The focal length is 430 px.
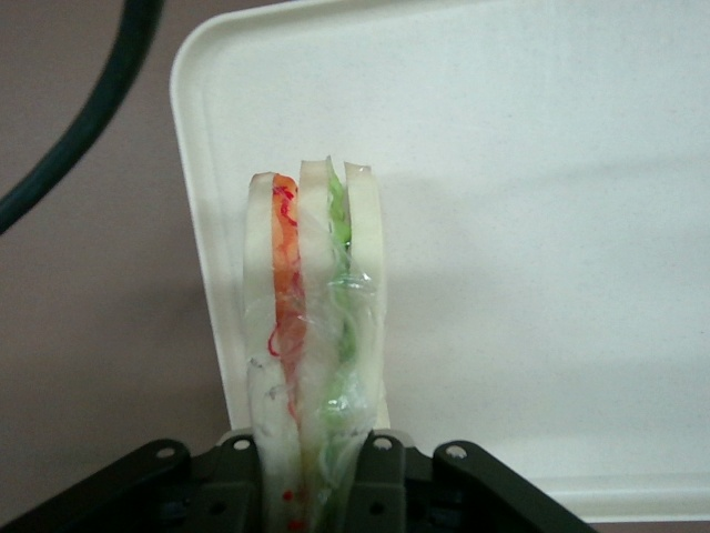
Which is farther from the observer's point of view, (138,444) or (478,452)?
(138,444)

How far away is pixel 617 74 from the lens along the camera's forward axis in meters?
0.191

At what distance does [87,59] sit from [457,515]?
259 millimetres

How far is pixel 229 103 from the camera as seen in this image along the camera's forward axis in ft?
0.690

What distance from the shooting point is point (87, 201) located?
232mm

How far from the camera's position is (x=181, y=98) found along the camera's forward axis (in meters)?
0.207

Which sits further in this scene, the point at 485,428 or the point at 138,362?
the point at 138,362

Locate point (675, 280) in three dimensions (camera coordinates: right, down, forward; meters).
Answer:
(0.151, 0.004, 0.203)

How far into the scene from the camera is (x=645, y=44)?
18.8 centimetres

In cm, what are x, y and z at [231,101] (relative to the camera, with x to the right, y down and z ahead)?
(-6.2, -8.4, 21.0)

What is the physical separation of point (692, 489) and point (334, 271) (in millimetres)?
227

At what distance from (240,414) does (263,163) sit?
0.134 metres

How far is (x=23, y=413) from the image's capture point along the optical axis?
26.1 centimetres

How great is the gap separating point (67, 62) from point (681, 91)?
295mm

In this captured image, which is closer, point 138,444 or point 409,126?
point 409,126

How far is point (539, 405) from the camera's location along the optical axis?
22.1 cm

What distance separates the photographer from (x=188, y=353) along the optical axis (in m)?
0.242

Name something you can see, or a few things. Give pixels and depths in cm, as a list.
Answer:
- tray [533,199]: 20.3 cm
- sandwich [313,332]: 12.5 cm
